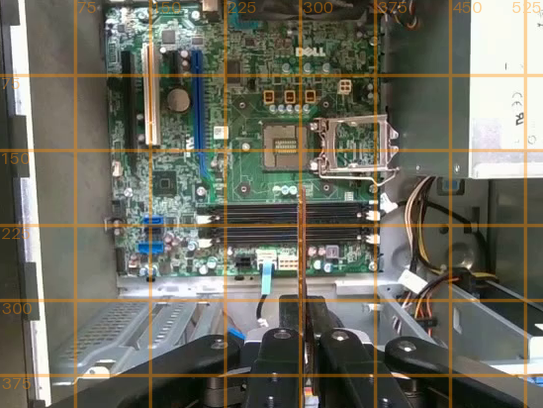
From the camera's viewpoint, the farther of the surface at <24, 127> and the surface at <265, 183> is the surface at <265, 183>.
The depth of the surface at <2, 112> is 7.8 in.
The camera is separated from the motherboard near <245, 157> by 14.0 in.
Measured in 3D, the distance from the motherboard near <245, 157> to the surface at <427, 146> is 6.2 in.
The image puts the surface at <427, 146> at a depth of 10.7 in.
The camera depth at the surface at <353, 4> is 10.7 in.
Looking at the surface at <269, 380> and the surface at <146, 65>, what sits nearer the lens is the surface at <269, 380>.
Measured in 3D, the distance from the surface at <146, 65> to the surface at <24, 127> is 6.0 in.
